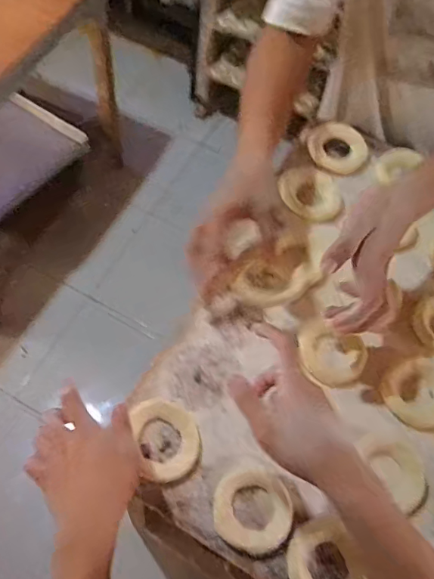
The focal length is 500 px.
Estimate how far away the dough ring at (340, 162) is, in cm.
75.3
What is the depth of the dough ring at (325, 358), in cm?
60.2
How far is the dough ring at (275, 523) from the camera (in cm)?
51.7
